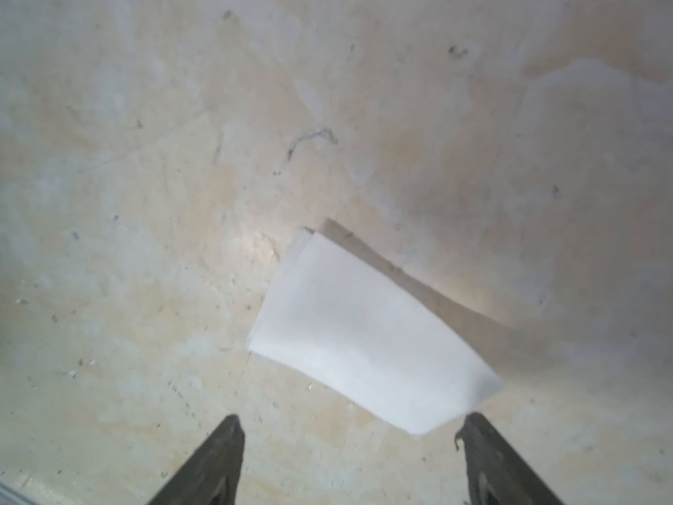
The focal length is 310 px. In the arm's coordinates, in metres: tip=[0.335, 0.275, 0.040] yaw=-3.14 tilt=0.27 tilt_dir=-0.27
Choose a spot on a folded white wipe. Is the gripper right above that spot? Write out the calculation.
Folded white wipe: at (368, 337)
Going straight down, the gripper lands at: (375, 354)
Gap right in the image ≈ -0.003 m
Gap up in the image ≈ 0.007 m
Image right, in the arm's axes = (cos(yaw), sin(yaw)) = (cos(-3.14), sin(-3.14)) = (-1.000, -0.002)
Image up, in the arm's axes = (-sin(yaw), cos(yaw)) = (0.002, -1.000)
Move = gap right · image right + gap up · image up = -0.003 · (-1.000, -0.002) + 0.007 · (0.002, -1.000) = (0.003, -0.007) m
Target = tip + move = (0.335, 0.275) + (0.003, -0.007) = (0.338, 0.268) m
Length of the move = √(0.003² + (-0.007)²) = 0.008 m
Lined up (within 0.02 m)? 0.008 < 0.02, so yes
